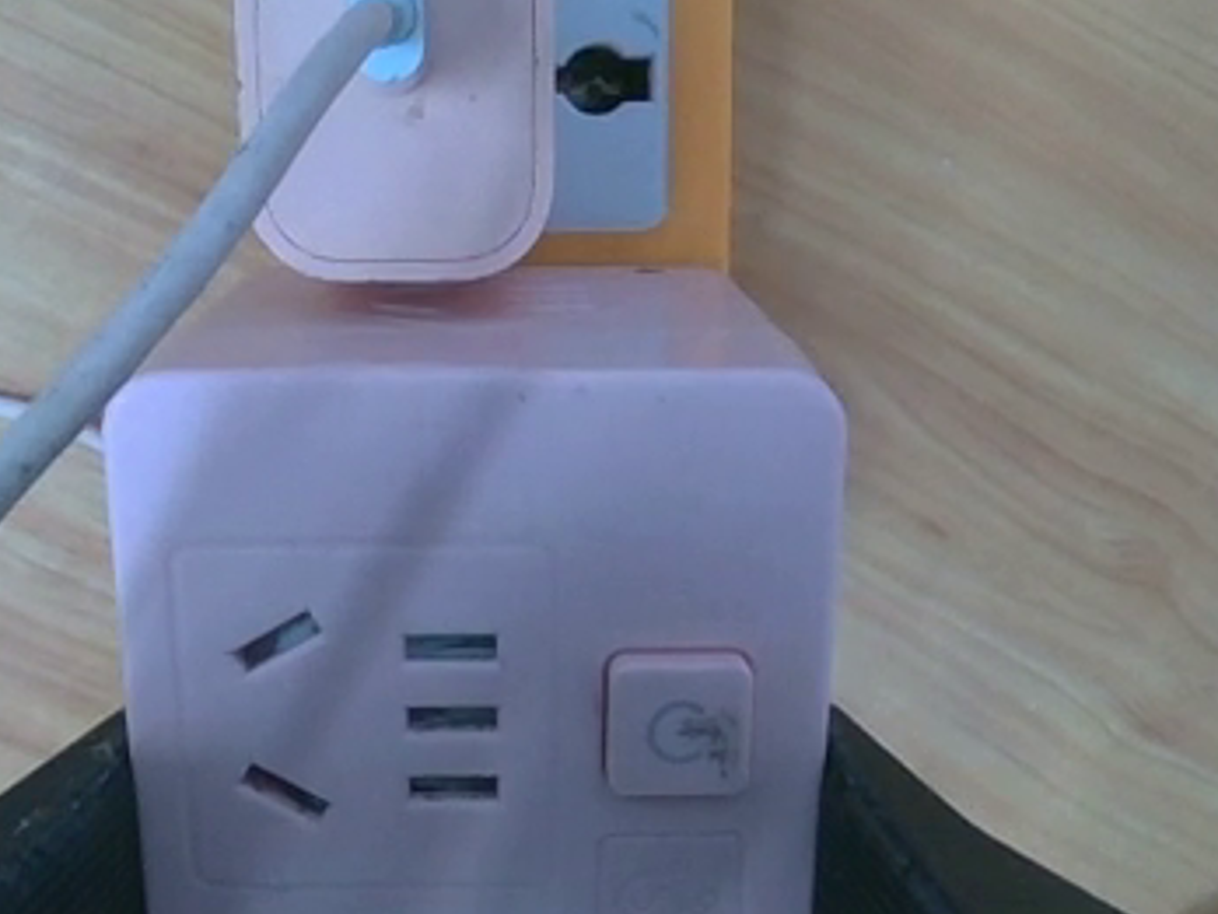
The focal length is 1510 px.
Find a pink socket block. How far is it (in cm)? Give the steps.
Pixel: (474, 492)
Edge pixels: (123, 647), (830, 638)
Span in the image = sqrt((830 - 123)**2 + (647 - 638)**2) = 707 px
Actual span ~ 5.6 cm
Depth = focal length * actual span / span in the image = 1510 * 5.6 / 707 = 12.0 cm
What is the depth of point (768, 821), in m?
0.125
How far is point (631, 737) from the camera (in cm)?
12.0
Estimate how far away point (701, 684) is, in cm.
11.9
